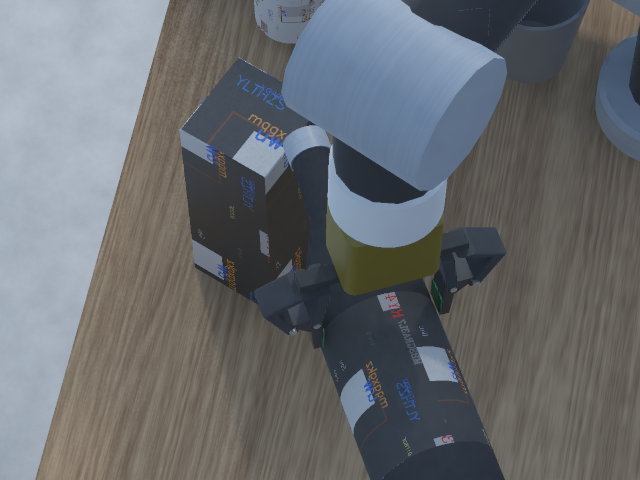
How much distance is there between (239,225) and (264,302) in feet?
0.809

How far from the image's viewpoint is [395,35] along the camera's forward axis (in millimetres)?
1279

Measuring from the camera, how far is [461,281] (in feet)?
4.909

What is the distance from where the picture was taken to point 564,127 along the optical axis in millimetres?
1863

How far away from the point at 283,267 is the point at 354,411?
0.952 feet

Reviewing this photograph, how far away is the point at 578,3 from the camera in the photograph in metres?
1.848

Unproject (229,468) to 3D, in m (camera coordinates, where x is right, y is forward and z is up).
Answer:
(-0.064, 1.725, -0.162)

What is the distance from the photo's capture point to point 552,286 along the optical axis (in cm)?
179.5

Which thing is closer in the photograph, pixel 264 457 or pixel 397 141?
pixel 397 141

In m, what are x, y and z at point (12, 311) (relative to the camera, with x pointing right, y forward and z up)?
(-0.329, 2.597, -0.076)

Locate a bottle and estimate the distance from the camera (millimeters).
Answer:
(391, 359), 1471 millimeters

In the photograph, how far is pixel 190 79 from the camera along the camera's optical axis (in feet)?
6.193

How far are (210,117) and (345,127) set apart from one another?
35.8 cm

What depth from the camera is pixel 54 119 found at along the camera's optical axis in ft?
8.911

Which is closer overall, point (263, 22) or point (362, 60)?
point (362, 60)

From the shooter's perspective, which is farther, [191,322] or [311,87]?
[191,322]

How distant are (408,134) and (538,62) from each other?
59.6cm

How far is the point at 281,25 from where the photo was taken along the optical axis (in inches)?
73.86
